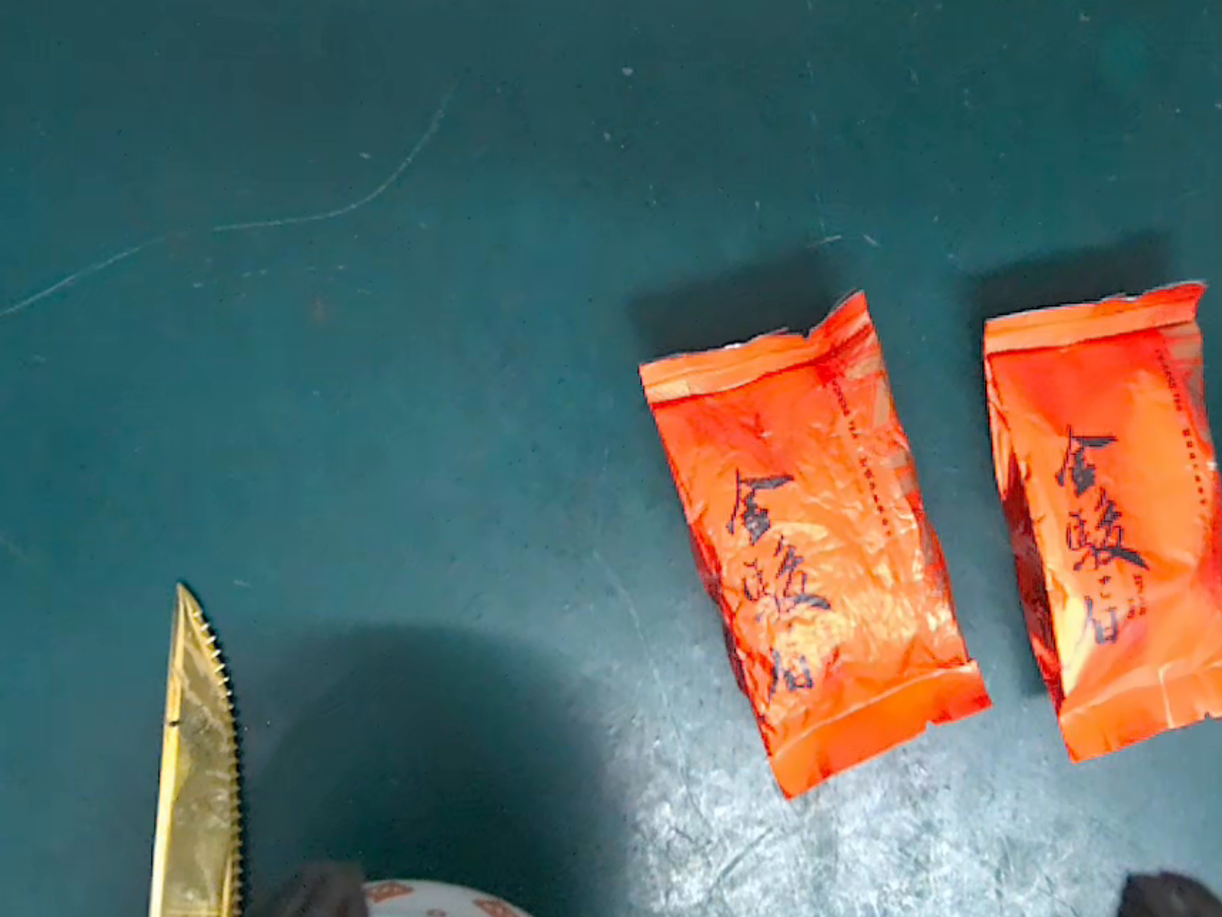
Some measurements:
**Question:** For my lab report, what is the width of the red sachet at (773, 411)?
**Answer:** ~5.0 centimetres

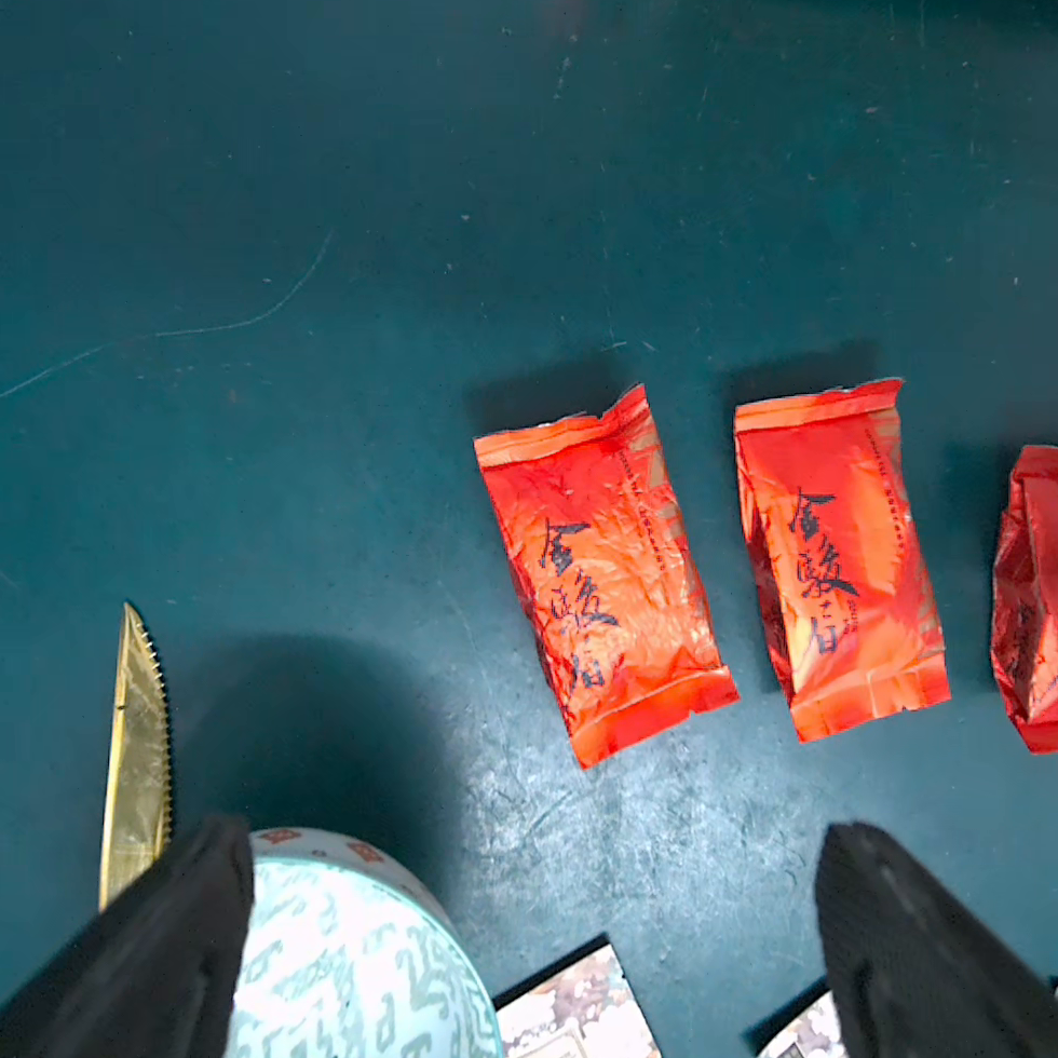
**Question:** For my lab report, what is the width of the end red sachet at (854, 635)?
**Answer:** ~5.0 centimetres

